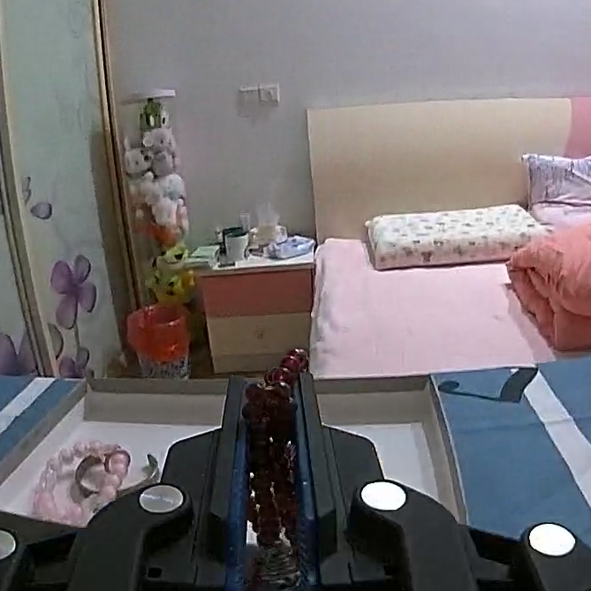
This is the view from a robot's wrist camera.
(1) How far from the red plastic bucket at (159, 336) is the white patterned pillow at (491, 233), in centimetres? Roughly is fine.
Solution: approx 129 cm
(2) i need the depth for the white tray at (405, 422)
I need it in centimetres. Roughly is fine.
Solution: That's 43 cm.
